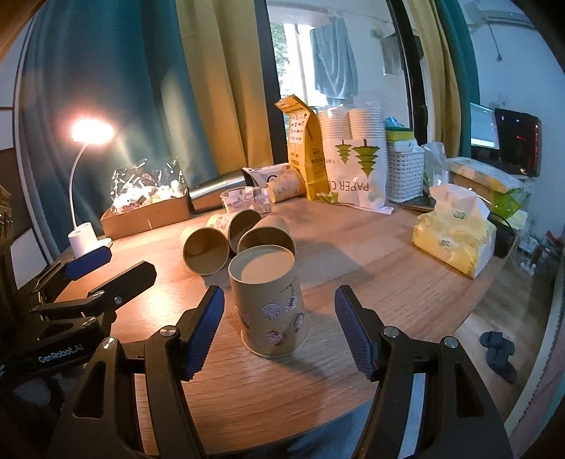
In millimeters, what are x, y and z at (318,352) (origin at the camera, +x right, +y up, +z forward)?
(35, -109, 173)

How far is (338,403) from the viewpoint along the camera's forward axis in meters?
0.124

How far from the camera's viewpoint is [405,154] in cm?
37.1

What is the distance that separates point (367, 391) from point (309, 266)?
186 millimetres

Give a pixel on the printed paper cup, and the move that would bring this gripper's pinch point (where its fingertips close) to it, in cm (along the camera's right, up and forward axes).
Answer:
(269, 304), offset (-0.8, -1.7, 2.4)

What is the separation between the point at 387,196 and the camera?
0.432m

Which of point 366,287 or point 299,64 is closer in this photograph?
point 366,287

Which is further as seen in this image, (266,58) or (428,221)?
(266,58)

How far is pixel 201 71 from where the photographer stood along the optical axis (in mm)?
402

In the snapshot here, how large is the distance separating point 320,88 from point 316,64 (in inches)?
8.28

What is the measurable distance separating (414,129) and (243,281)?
3.916 feet

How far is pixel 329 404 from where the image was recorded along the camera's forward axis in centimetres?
12.5

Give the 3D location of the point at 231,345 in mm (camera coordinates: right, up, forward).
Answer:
(-48, -112, 190)

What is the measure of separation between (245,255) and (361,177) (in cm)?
31.6

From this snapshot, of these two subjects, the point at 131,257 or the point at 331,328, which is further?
the point at 131,257

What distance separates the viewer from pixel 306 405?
12.7 cm

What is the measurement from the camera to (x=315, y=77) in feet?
4.478

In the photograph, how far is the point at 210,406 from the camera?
12.9cm
